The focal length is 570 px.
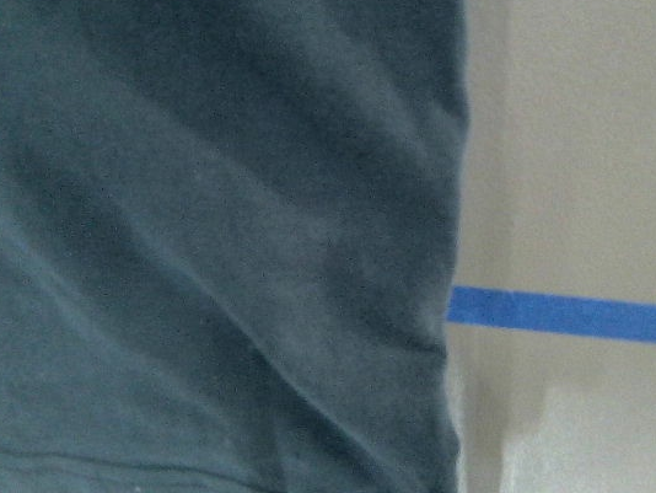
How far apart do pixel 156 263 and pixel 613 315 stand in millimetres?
109

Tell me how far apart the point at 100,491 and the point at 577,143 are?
0.162 m

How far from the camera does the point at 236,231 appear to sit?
0.129 meters

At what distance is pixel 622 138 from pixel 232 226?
87 millimetres

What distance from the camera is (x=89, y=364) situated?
0.512 feet

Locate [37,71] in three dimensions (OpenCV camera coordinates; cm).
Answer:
(-6.4, -3.9, 12.6)

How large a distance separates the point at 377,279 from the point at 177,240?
4.7 centimetres

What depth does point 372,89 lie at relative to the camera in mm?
118

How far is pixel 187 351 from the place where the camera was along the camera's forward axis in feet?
0.470

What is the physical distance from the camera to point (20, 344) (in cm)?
15.8

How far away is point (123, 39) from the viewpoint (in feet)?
0.400

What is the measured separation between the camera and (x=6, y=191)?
0.135m

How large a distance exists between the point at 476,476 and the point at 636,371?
0.050 m

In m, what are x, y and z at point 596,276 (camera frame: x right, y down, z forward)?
(0.062, 0.007, 0.131)

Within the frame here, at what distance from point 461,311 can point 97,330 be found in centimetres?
9.1

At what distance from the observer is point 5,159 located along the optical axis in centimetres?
13.2

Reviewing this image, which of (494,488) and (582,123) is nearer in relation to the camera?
(582,123)

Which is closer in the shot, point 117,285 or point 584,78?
point 584,78

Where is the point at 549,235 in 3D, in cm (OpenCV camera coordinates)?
(5.1, -0.3, 12.9)

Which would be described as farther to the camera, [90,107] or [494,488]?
[494,488]

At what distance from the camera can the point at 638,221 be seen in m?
0.126
